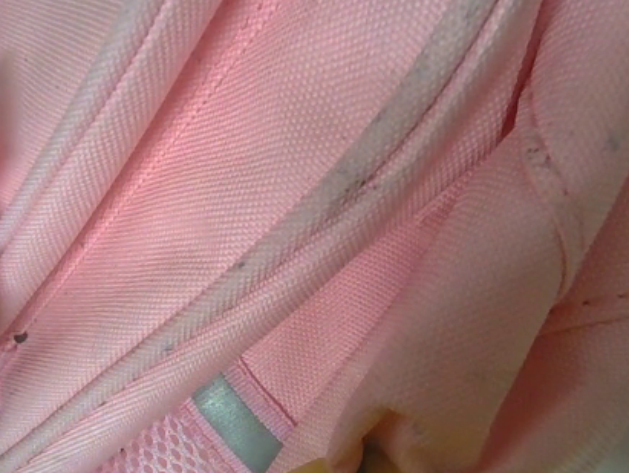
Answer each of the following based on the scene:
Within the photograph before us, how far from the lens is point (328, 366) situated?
112mm

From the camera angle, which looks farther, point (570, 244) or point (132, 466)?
point (132, 466)

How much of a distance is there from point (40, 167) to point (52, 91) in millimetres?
22

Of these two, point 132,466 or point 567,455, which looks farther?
point 132,466

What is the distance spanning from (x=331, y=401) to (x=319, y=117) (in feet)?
0.159

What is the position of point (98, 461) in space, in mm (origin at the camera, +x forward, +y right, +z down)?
(130, -47, 49)

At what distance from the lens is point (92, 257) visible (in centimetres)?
13.5

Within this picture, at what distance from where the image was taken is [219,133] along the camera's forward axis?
0.118m

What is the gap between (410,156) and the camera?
95mm

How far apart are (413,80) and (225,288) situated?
0.161ft

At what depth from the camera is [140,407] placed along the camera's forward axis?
12.0 cm

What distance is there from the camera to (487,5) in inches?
3.47

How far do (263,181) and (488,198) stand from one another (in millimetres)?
42

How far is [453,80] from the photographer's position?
3.61 inches

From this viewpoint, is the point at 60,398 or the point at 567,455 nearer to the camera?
the point at 567,455

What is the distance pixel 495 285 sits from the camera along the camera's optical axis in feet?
0.277

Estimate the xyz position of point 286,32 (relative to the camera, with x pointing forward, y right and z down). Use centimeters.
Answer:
(11.0, -0.5, -3.6)

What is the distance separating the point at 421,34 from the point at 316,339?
5.6 cm

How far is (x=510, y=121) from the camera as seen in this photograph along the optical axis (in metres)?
0.096

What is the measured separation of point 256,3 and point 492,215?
0.059 meters

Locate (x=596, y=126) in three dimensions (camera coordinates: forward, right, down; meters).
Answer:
(0.083, 0.039, -0.015)
